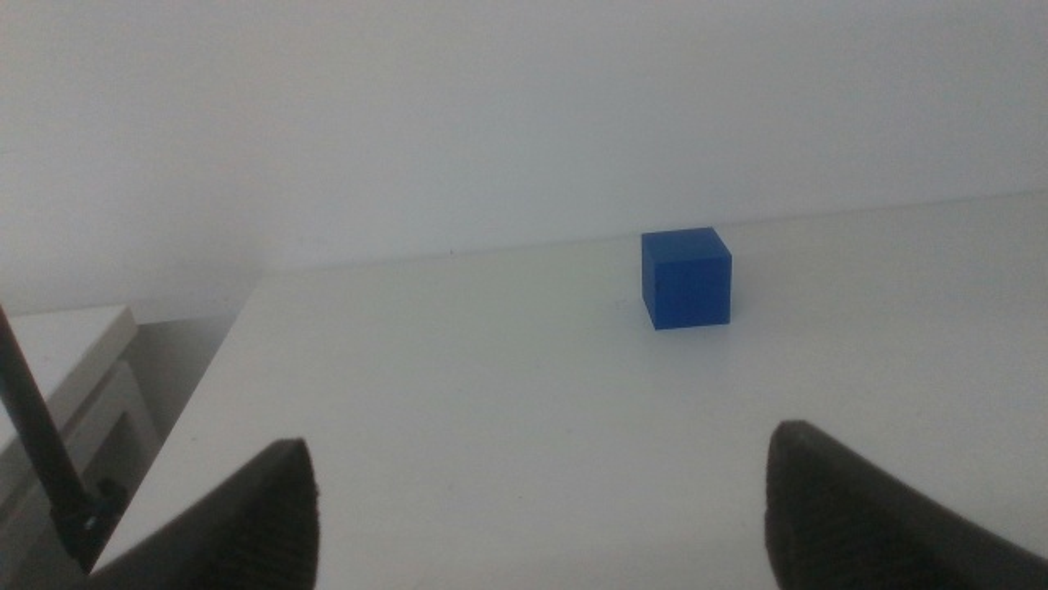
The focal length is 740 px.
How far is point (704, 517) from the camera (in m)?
0.342
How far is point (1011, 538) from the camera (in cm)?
31.2
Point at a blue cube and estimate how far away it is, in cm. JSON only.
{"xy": [685, 254], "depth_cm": 48.2}
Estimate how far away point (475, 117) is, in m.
0.588
